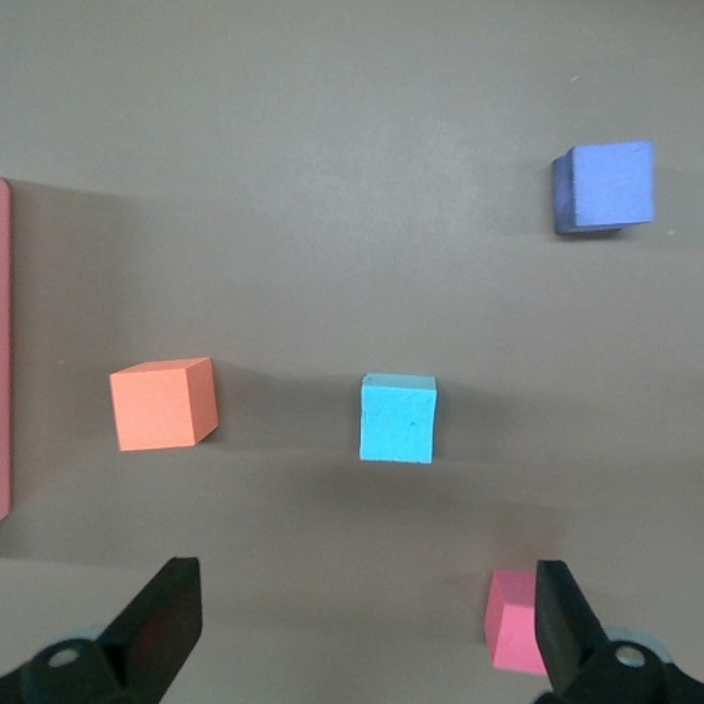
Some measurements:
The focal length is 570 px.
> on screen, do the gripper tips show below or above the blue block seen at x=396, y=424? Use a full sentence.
In the 2D image, the gripper tips are below the blue block seen at x=396, y=424.
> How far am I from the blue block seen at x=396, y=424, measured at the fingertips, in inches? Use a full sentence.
The gap between the jaw tips and the blue block seen at x=396, y=424 is about 11.1 in.
